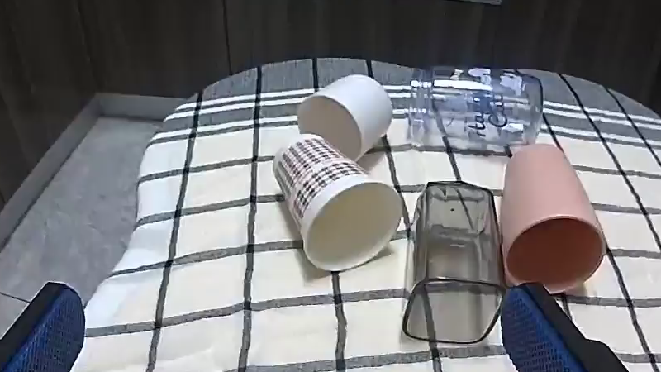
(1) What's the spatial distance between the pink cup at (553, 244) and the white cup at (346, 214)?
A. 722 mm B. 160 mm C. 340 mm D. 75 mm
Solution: B
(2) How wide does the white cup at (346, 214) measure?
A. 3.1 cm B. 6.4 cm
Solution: B
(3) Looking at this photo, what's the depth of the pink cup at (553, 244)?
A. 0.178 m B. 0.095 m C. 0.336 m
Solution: C
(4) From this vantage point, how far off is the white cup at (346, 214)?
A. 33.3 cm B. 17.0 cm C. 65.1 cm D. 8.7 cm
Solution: A
